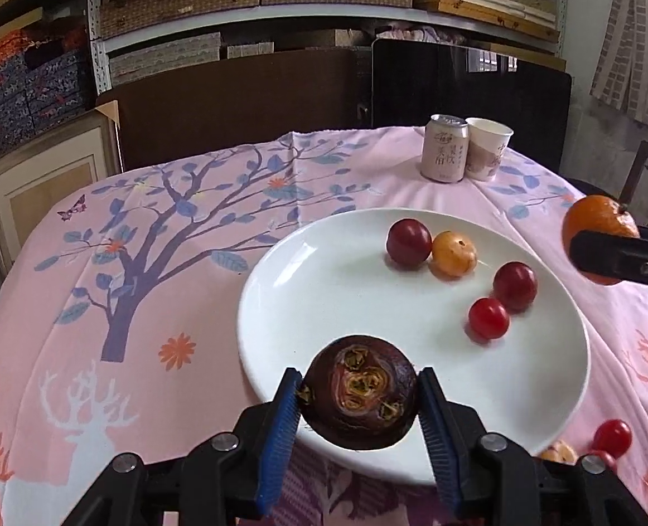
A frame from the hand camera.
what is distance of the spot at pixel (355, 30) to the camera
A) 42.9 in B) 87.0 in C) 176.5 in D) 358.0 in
A) 42.9 in
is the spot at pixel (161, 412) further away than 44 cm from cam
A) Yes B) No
B) No
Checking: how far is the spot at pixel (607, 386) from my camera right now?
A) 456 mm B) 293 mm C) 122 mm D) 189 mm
D) 189 mm
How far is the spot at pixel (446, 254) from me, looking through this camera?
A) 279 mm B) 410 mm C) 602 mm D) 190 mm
A) 279 mm
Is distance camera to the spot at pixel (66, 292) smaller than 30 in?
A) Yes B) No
A) Yes
